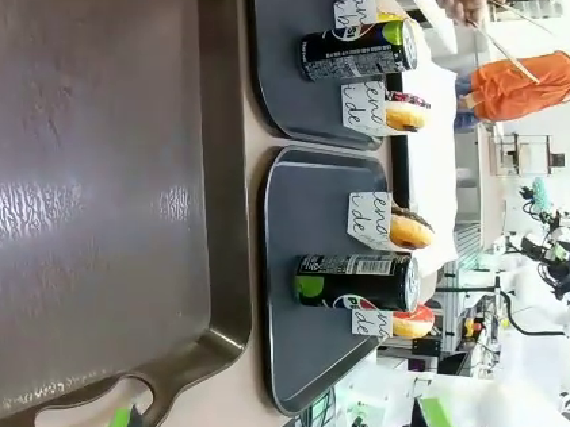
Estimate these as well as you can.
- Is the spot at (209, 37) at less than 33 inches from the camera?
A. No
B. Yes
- B
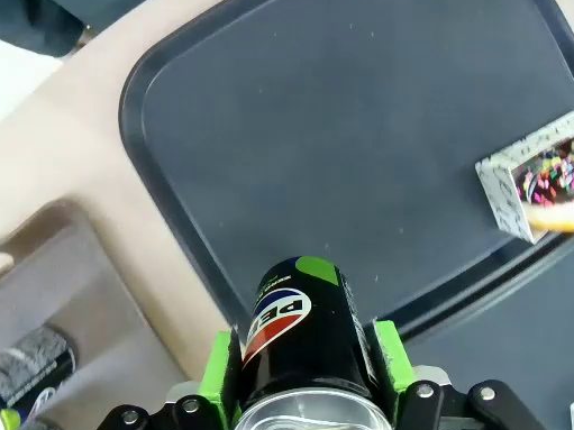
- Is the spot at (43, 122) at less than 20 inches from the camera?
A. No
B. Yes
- B
